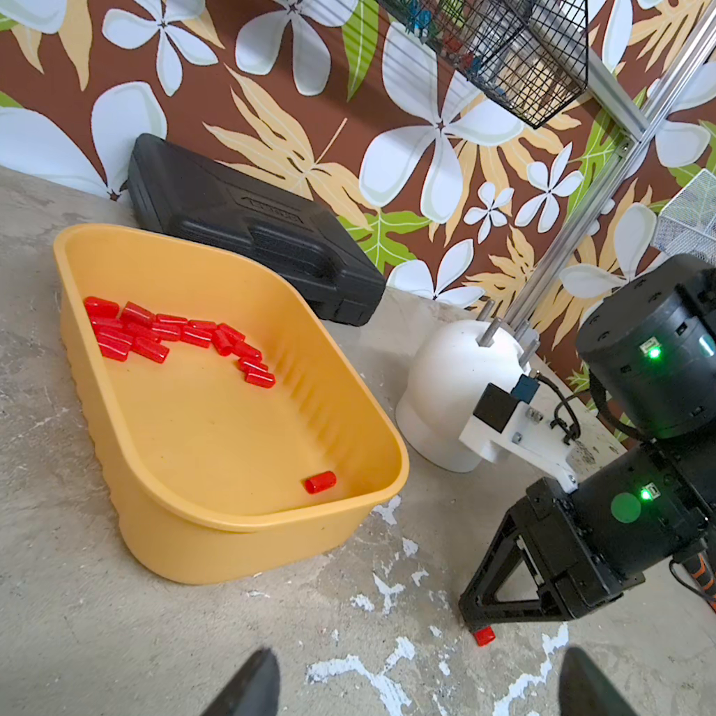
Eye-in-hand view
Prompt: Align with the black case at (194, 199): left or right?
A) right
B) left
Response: B

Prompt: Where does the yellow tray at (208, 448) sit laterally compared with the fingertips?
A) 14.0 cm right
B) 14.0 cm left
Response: B

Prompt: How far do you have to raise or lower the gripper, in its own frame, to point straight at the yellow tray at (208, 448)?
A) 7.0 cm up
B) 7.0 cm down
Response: B

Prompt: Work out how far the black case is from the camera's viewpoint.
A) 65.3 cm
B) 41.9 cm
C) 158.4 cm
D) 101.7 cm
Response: B

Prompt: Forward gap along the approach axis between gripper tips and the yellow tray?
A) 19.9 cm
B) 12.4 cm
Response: A

